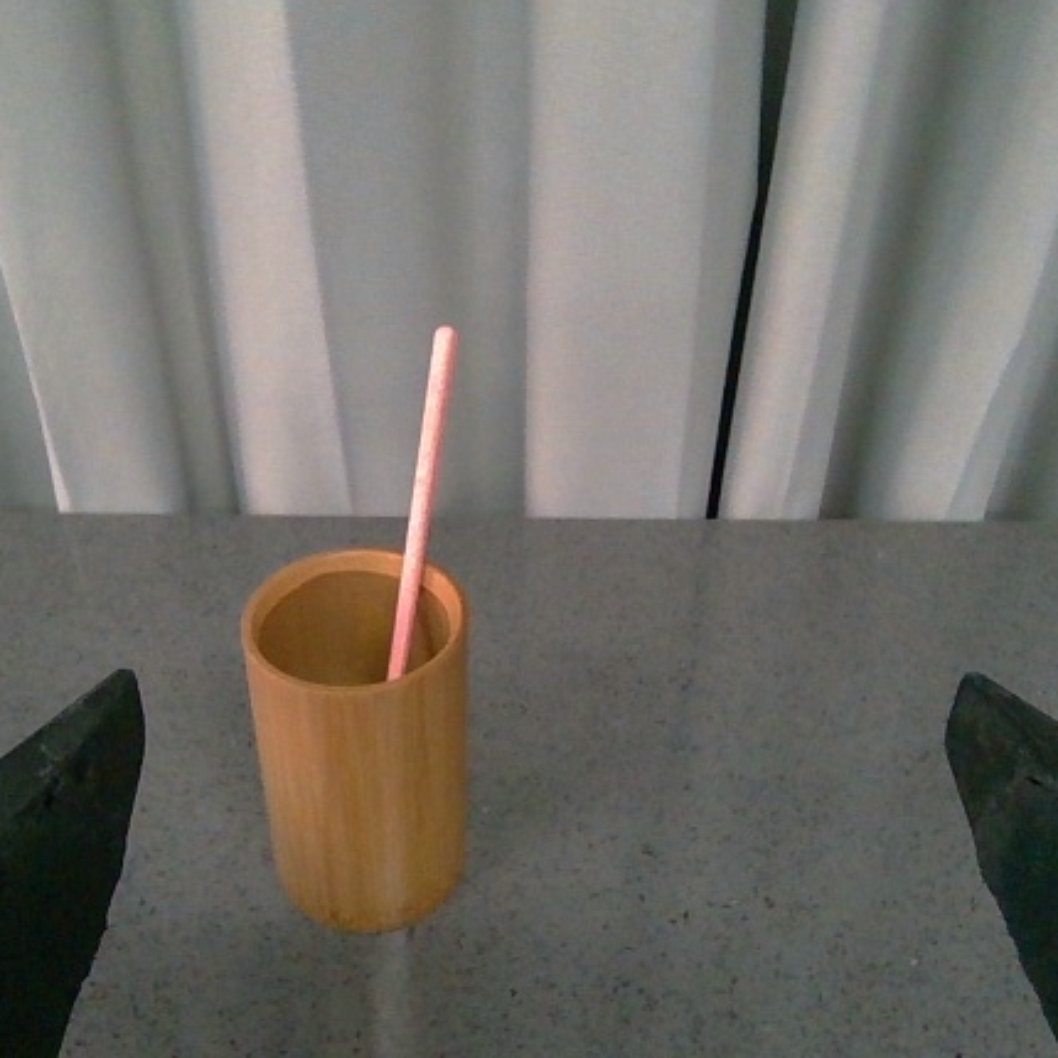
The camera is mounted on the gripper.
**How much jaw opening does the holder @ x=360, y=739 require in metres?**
Roughly 0.075 m.

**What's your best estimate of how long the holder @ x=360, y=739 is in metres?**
Roughly 0.145 m.

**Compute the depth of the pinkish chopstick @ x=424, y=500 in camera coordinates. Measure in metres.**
Roughly 0.369 m.

